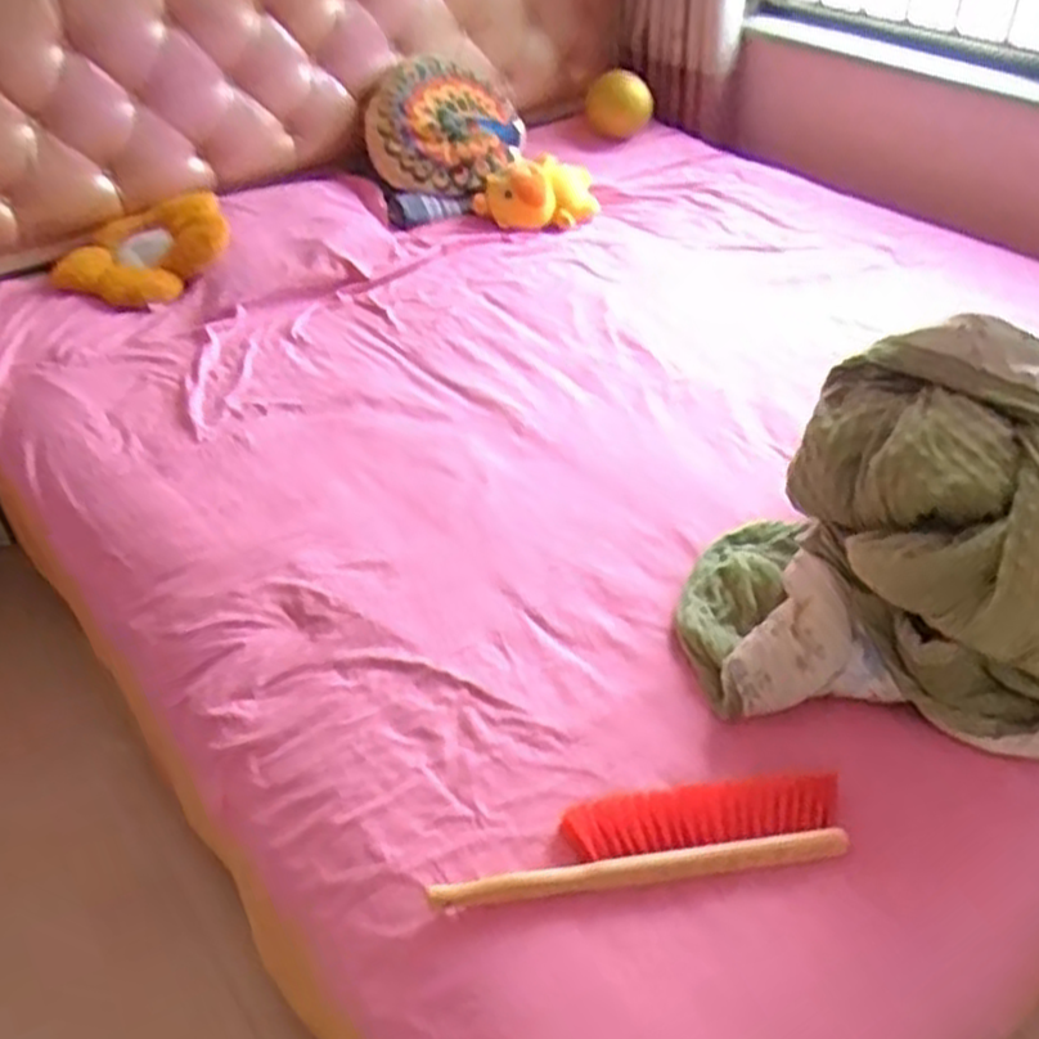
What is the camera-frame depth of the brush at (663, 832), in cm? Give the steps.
Edge pixels: (428, 886), (844, 829)
Physical size across the view ≈ 41.4 cm
Size in pixels = √((844 − 428)² + (886 − 829)²) = 420 px
Focal length ≈ 970 px
Depth = focal length × physical size / size in pixels = 970 × 41.4 / 420 = 95.6 cm
